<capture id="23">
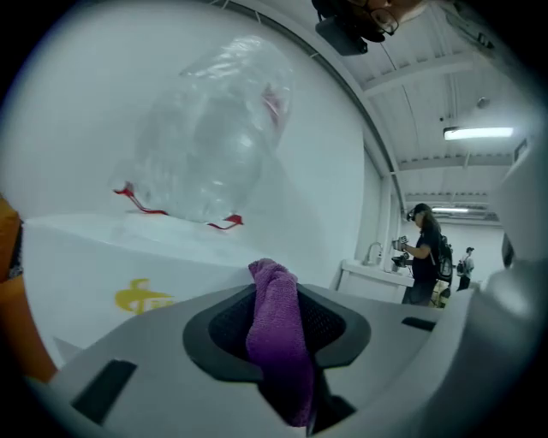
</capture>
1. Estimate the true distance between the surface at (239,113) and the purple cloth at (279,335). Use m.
Roughly 0.229m.
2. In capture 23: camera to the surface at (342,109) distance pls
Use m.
Roughly 1.027m.
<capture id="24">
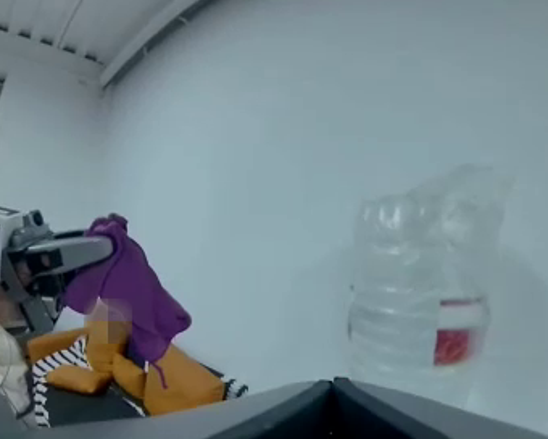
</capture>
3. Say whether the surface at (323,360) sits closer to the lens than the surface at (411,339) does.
No.
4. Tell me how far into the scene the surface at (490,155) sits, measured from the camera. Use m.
Roughly 0.489m.
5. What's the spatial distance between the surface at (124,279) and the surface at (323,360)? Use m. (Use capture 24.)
Roughly 0.665m.
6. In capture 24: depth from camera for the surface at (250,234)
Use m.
Roughly 0.943m.
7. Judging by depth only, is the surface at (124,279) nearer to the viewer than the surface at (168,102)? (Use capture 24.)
Yes.
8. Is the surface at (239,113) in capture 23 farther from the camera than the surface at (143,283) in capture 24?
No.
